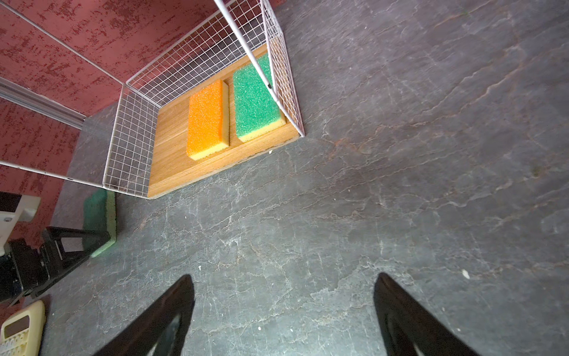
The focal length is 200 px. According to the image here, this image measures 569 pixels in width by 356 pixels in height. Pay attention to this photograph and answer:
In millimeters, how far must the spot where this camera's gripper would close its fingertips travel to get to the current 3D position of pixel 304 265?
137

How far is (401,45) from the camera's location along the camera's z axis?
24.7 cm

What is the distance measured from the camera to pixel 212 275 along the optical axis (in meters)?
0.27

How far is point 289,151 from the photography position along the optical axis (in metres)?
0.27

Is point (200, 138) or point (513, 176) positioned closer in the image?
point (513, 176)

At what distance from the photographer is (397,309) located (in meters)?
0.08

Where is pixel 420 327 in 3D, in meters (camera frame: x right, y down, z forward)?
(0.045, 0.047, 0.064)

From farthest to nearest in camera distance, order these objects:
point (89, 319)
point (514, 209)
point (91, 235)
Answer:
1. point (89, 319)
2. point (91, 235)
3. point (514, 209)

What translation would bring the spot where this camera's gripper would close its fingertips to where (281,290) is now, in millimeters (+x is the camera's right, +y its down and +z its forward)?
(1, 72, 129)

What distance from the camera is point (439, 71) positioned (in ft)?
0.72

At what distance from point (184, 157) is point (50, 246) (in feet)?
0.66

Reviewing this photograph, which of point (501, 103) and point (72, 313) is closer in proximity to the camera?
point (501, 103)

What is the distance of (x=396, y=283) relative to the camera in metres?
0.08

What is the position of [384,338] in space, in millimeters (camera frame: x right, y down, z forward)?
(45, 67, 86)

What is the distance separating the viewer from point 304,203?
0.24m

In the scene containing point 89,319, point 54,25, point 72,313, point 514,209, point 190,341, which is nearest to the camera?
point 514,209

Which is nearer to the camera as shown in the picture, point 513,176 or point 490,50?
point 513,176

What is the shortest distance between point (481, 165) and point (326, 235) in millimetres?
154

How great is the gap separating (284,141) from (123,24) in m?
0.45

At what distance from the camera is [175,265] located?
299mm

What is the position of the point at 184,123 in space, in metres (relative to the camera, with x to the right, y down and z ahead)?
(-0.180, -0.086, 0.373)

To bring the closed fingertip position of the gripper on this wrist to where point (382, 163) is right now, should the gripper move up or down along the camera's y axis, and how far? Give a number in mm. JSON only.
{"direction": "up", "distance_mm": 60}

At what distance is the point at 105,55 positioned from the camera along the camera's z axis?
0.48m

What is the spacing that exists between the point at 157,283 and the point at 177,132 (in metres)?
0.24

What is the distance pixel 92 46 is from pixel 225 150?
1.469ft

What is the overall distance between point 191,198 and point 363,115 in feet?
0.92

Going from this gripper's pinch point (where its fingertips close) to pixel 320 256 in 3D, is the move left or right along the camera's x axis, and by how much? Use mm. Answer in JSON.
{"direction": "right", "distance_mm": 43}
